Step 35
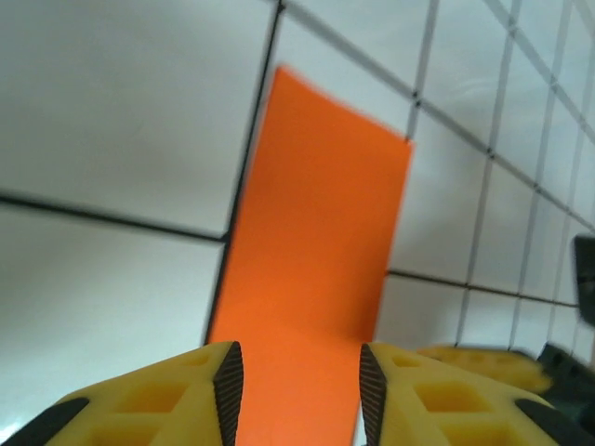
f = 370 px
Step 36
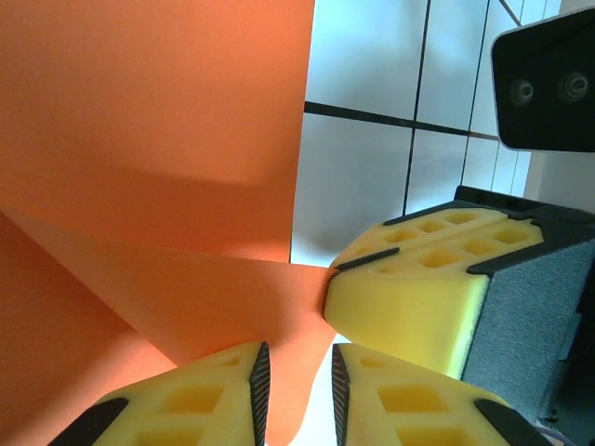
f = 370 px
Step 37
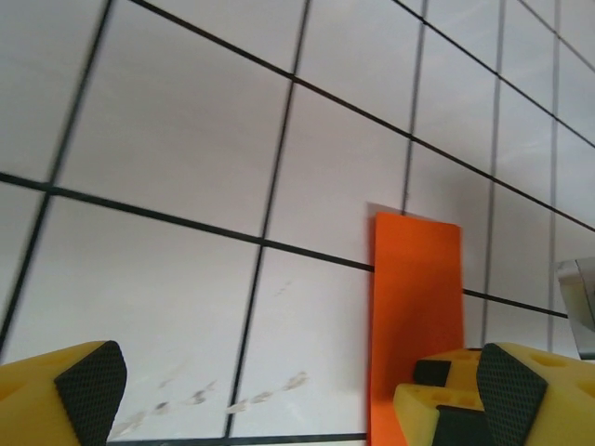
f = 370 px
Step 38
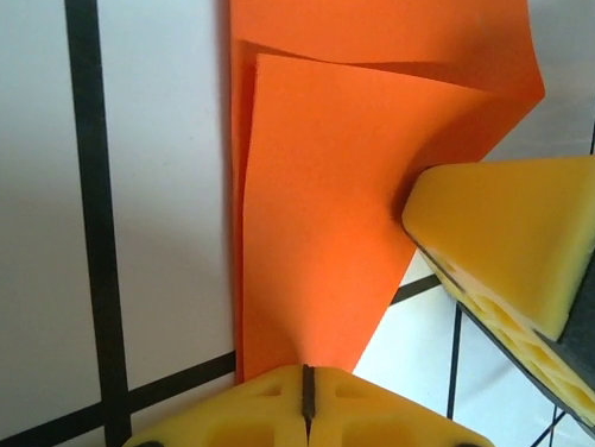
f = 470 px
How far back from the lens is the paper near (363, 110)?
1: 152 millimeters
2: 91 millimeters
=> 2
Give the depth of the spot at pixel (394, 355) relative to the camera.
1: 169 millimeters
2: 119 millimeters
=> 2
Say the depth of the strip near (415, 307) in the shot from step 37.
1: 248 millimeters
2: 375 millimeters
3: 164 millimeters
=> 1
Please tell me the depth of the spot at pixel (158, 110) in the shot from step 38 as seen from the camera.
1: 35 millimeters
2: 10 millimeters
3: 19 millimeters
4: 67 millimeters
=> 4
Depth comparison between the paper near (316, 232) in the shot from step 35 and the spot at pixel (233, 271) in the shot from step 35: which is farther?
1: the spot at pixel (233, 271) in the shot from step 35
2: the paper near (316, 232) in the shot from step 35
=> 2
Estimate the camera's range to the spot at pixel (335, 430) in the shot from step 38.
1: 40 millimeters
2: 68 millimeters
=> 2
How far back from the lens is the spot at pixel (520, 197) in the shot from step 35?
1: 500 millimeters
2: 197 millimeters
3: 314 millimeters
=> 3
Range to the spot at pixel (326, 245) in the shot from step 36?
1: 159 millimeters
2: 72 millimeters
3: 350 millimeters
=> 1
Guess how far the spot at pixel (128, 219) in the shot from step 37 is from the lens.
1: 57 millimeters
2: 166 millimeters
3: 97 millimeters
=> 2
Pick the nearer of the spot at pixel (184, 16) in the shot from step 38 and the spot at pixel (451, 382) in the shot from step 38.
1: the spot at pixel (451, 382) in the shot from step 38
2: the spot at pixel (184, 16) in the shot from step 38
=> 2
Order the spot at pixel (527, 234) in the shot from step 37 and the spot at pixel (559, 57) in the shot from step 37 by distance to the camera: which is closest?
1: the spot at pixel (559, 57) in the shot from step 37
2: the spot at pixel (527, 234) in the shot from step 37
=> 2
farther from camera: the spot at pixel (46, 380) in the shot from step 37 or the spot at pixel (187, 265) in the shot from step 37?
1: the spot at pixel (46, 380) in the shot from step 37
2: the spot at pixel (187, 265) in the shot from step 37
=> 2
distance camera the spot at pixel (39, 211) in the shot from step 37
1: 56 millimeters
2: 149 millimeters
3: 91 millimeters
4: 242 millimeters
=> 2
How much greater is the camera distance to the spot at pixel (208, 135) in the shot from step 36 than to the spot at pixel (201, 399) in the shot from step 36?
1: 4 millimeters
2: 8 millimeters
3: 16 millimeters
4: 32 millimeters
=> 4
